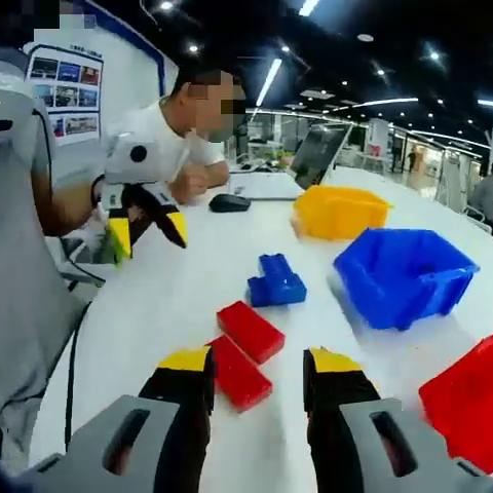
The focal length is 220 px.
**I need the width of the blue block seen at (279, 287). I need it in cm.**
5.8 cm or so.

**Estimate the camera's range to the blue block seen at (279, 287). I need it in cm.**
It's roughly 21.7 cm from the lens.

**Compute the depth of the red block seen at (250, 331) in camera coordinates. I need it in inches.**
That's 7.2 in.

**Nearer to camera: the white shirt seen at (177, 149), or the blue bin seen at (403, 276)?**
Looks like the blue bin.

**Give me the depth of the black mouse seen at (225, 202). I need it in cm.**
Around 48.8 cm.

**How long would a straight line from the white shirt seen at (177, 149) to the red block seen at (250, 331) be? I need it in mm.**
My estimate is 560 mm.

